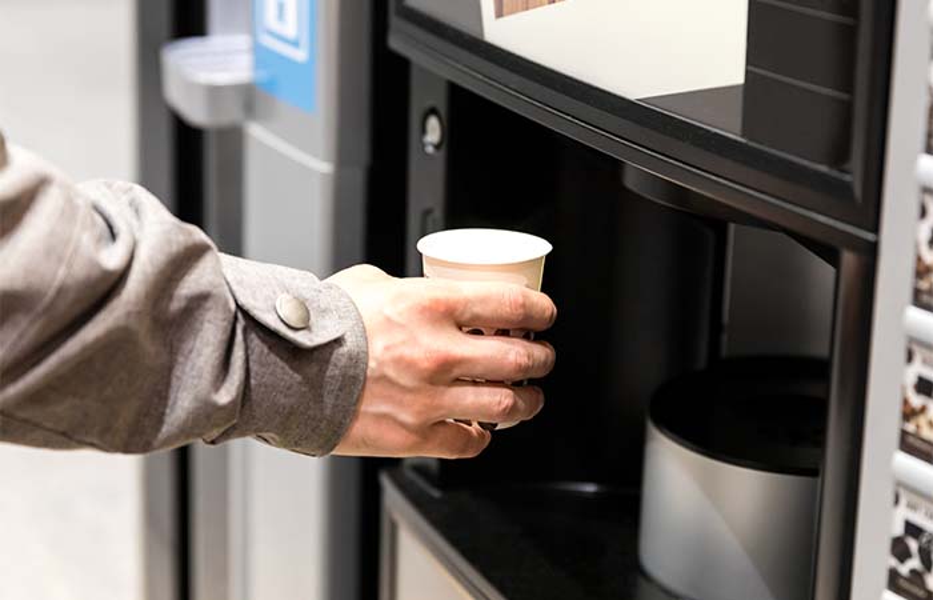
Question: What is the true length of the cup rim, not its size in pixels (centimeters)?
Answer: 7

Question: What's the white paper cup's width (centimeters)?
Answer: 7

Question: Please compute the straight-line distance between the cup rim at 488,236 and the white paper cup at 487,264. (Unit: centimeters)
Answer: 4

